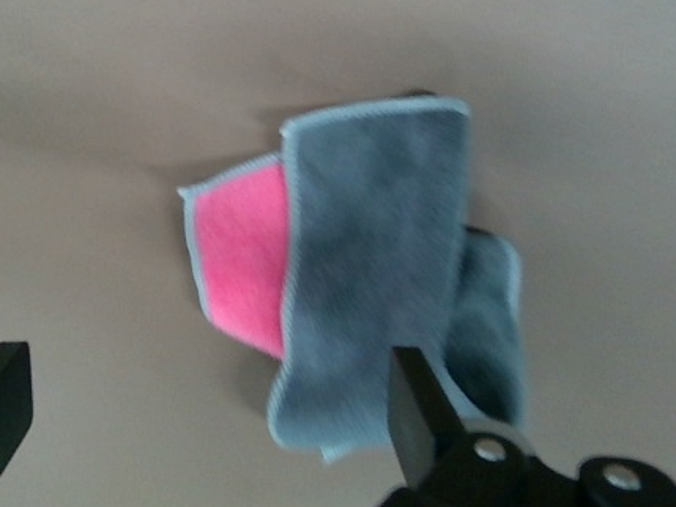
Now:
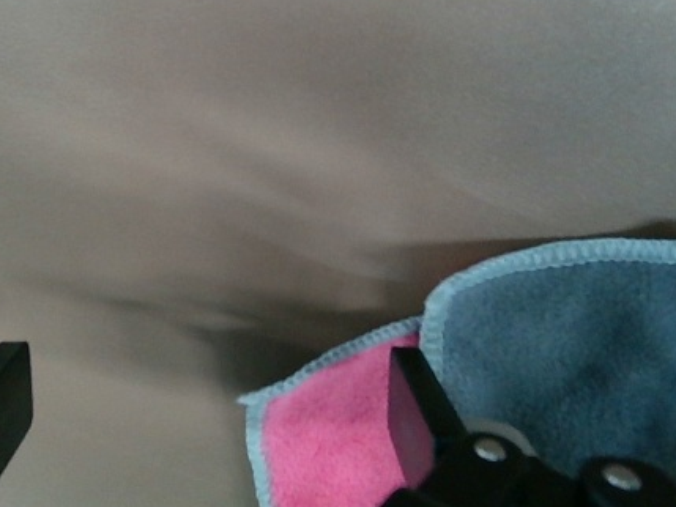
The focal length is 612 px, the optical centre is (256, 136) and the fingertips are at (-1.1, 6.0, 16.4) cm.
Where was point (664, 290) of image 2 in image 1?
[413, 125]
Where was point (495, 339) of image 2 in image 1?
[327, 162]
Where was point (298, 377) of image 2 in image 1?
[212, 180]
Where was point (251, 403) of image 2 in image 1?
[185, 195]
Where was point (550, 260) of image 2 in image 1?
[355, 113]
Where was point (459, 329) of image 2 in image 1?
[306, 157]
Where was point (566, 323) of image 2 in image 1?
[366, 150]
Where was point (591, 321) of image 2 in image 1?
[379, 148]
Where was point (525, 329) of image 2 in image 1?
[343, 155]
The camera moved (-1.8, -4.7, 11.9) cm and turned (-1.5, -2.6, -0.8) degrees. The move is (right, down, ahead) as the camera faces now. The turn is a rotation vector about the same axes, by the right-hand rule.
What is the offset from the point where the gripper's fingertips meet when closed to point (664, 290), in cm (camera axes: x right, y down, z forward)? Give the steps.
Match in image 1: (413, 125)
Lens distortion: small
With the camera's turn undone = (413, 125) rotated by (1.5, 2.6, 0.8) degrees = (443, 111)
Disparity in x = 443 − 664 = -221 px
Pixels from centre = 443 − 256 = 187 px
Depth = (focal length × move right − pixels from centre × move ahead) / disparity = (612 × (-1.8) − 187 × 11.9) / (-221) = (-1101.6 − 2225.3) / (-221) = -3326.9 / (-221) = 15.1 cm
Right of the camera ≈ 10.2 cm
Down from the camera ≈ 3.9 cm
Offset = (right, down, depth) − fingertips = (10.2, 3.9, 15.1) − (-1.1, 6.0, 16.4) = (11.3, -2.1, -1.3) cm
Between the fingers? no
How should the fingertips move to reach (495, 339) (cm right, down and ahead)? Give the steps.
Match in image 1: (327, 162)
Lens distortion: small
With the camera's turn undone = (327, 162) rotated by (1.5, 2.6, 0.8) degrees = (355, 147)
Disparity in y = 147 − 339 = -192 px
Pixels from centre = 147 − 136 = 11 px
Depth = (focal length × move down − pixels from centre × move ahead) / disparity = (612 × (-4.7) − 11 × 11.9) / (-192) = (-2876.4 − 130.9) / (-192) = -3007.3 / (-192) = 15.7 cm
Right of the camera = (x − centre x) × depth / focal length = (495 − 256) × 15.7 / 612 = 6.1 cm
Down from the camera = (y − centre y) × depth / focal length = (339 − 136) × 15.7 / 612 = 5.2 cm
Offset = (right, down, depth) − fingertips = (6.1, 5.2, 15.7) − (-1.1, 6.0, 16.4) = (7.2, -0.8, -0.7) cm
Between the fingers? no
